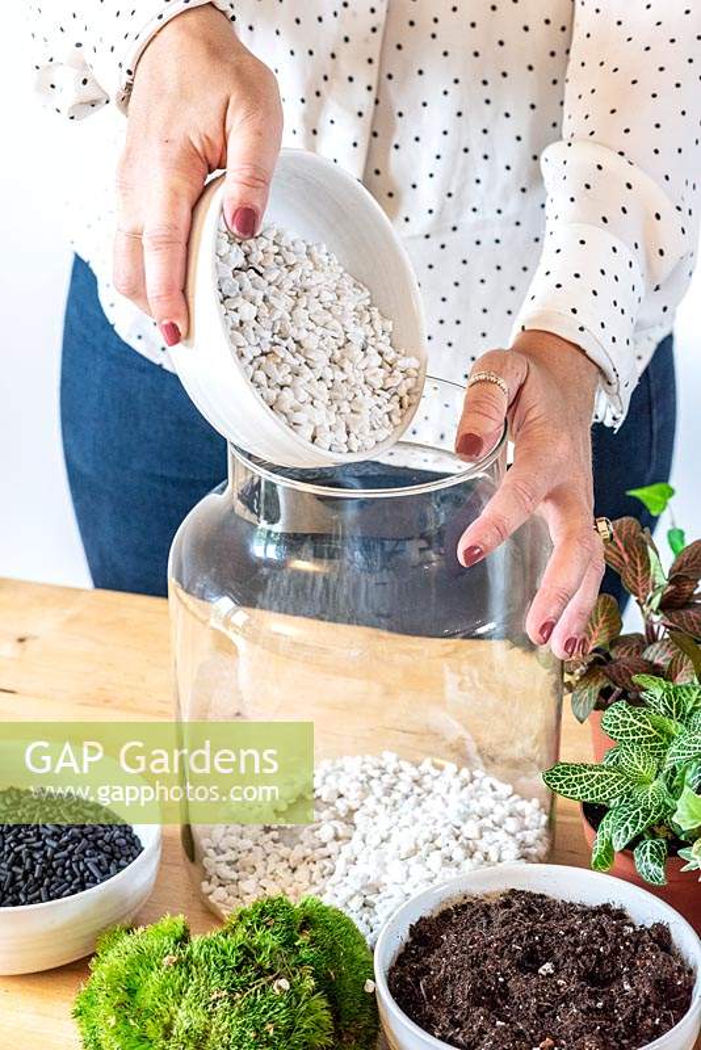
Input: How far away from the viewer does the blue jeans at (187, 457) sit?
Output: approx. 146.8 centimetres
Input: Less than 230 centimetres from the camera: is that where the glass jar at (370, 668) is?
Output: yes
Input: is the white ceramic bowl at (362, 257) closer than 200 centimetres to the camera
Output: yes
